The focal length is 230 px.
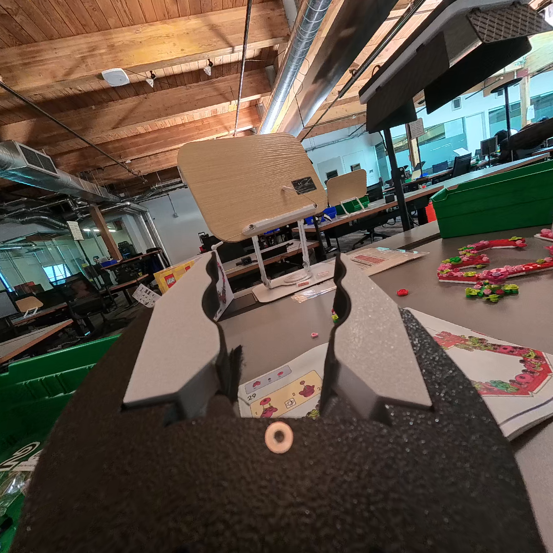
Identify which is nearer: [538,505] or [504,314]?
[538,505]

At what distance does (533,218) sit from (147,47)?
392.7 centimetres

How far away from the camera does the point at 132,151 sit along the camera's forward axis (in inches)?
194.28

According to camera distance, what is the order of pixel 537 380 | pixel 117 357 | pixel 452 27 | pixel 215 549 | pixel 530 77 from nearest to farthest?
pixel 215 549 → pixel 117 357 → pixel 537 380 → pixel 452 27 → pixel 530 77

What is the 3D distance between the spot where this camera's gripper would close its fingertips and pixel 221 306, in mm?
417

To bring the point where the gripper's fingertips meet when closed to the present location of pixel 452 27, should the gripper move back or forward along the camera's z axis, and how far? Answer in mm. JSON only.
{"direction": "forward", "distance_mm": 260}

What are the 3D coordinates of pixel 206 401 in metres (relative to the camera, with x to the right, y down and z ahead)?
(-0.021, 0.037, 0.070)

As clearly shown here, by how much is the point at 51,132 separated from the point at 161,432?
5.490m

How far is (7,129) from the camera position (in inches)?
136.97

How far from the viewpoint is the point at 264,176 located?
1.834 ft

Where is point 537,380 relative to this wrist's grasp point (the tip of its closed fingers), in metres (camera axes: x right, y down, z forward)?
(0.191, 0.091, 0.018)

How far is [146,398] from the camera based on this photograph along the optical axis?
0.060 meters

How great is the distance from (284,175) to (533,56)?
7537 millimetres

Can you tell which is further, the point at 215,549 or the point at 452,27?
the point at 452,27

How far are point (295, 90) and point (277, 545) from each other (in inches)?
202.69

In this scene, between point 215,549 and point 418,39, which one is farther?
point 418,39

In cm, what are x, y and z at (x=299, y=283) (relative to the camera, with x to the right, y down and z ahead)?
(5.5, 1.6, 54.2)

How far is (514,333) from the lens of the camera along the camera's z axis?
221 millimetres

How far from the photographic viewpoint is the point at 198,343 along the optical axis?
0.076m

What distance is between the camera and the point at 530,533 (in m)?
0.041

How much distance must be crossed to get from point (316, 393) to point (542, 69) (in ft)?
25.610

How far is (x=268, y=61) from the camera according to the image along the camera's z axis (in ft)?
12.876

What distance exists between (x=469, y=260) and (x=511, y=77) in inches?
291.14

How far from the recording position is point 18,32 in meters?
2.335

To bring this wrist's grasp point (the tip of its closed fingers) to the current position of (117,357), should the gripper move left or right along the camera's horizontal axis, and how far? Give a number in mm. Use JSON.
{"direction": "left", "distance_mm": 49}

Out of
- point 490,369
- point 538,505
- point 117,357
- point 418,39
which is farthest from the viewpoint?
point 418,39

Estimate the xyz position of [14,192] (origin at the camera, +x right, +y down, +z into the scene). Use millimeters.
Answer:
(-5575, -1791, 4932)
